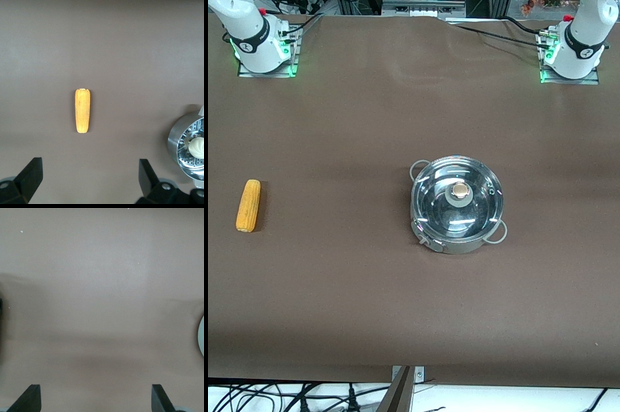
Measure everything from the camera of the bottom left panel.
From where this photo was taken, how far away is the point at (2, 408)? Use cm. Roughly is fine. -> 65 cm
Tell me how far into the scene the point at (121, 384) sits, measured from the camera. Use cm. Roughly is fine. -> 62 cm
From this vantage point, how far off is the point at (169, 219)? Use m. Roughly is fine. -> 0.58 m
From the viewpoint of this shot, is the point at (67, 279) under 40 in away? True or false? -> True
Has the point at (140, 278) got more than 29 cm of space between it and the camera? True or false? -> True
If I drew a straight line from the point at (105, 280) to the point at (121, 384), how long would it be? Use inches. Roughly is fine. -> 14 in
